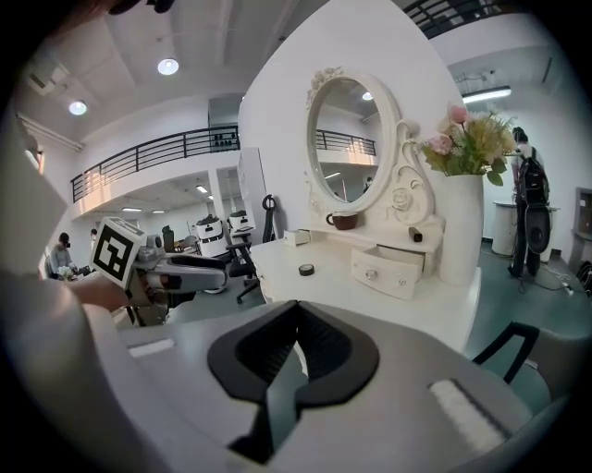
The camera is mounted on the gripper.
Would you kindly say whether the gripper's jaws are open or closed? The jaws look closed or nearly closed, with their tips together.
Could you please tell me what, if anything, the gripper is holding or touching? It doesn't appear to be holding or touching any object.
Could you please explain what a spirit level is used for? A spirit level is used to check whether a surface is perfectly horizontal or vertical.
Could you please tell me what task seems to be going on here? Probably tidying a dressing table
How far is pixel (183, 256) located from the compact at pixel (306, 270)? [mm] Just about 319 mm.
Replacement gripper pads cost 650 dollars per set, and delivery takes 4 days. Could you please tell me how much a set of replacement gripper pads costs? 650 dollars
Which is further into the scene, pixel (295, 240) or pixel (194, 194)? Pixel (194, 194) is further.
